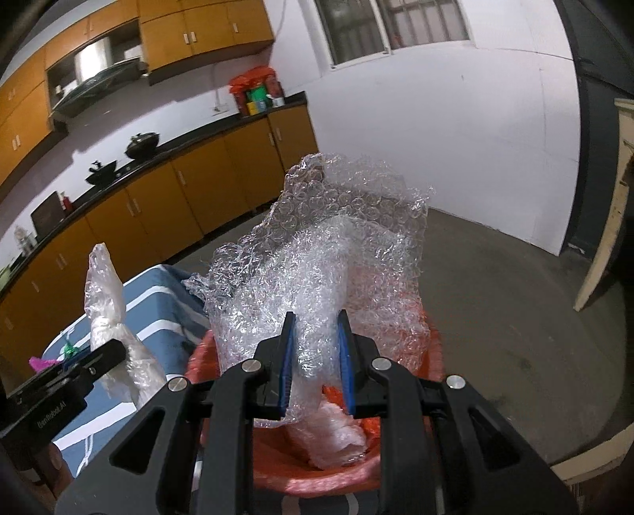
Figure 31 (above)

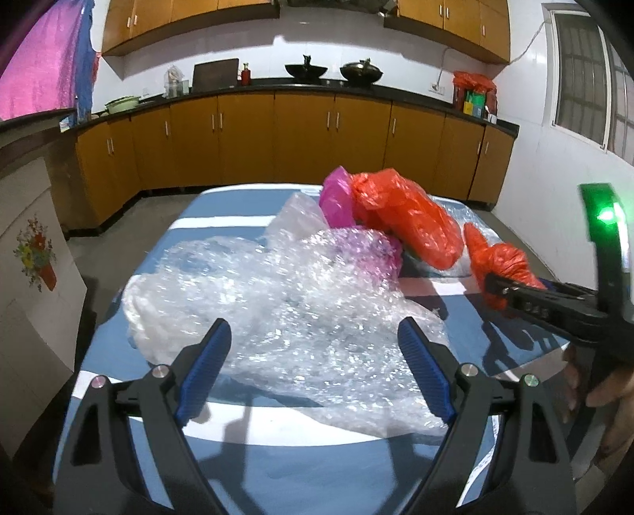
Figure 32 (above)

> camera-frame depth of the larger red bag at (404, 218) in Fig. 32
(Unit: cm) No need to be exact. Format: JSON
{"answer_cm": 20}
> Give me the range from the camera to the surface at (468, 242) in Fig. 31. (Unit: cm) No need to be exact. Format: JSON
{"answer_cm": 105}
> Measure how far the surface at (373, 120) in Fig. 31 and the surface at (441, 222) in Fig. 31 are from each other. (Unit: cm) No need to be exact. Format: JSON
{"answer_cm": 78}
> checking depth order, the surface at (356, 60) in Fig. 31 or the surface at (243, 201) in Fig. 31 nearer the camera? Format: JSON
{"answer": "surface at (356, 60) in Fig. 31"}
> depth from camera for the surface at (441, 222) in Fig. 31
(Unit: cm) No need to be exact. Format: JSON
{"answer_cm": 124}
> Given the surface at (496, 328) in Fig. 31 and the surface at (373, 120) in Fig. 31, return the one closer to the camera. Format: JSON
{"answer": "surface at (496, 328) in Fig. 31"}
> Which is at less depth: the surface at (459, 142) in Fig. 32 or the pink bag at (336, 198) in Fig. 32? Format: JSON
{"answer": "pink bag at (336, 198) in Fig. 32"}
